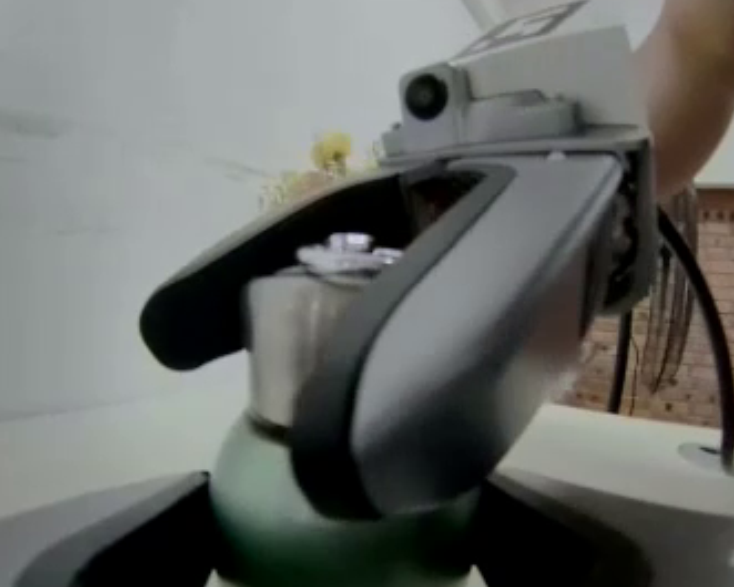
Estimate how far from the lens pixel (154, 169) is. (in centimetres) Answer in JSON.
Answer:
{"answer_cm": 32.7}
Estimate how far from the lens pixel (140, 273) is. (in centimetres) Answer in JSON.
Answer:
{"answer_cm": 32.2}
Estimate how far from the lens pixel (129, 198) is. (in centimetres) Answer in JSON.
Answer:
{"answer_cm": 30.8}
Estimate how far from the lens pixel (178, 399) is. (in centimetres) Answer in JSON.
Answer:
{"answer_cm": 34.4}
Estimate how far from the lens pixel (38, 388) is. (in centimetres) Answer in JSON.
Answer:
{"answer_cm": 23.4}
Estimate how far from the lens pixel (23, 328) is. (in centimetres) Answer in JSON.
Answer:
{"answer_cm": 22.4}
